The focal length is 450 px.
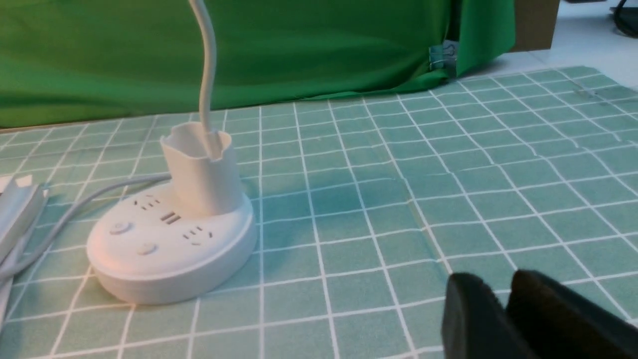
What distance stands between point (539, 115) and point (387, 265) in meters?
0.318

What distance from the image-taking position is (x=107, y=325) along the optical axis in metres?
0.321

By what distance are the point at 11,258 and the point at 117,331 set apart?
137mm

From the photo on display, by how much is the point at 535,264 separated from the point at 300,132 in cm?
30.7

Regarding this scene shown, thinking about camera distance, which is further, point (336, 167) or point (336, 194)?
point (336, 167)

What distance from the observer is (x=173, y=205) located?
0.388m

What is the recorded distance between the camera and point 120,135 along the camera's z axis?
0.584m

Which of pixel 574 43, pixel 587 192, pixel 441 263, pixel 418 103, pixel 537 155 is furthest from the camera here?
pixel 574 43

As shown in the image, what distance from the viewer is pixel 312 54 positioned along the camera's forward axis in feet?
2.012

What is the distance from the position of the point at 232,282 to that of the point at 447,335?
0.255 metres

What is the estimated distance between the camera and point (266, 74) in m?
0.625

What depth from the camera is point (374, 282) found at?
33.9 centimetres

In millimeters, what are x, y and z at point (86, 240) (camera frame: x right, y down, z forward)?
(-207, 50, 404)

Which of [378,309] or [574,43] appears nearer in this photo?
[378,309]

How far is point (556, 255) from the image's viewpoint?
13.76 inches

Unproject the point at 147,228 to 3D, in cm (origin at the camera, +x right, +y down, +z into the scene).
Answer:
(-13.6, 3.6, 36.2)

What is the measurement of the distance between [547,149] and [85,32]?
573mm

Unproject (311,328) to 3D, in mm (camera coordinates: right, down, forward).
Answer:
(-5, 98, 308)

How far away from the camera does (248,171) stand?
486mm

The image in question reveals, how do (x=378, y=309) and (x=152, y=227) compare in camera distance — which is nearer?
(x=378, y=309)

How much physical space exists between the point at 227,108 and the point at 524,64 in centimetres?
44.9

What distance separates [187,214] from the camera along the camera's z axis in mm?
375

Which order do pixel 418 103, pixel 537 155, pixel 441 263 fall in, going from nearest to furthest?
pixel 441 263, pixel 537 155, pixel 418 103
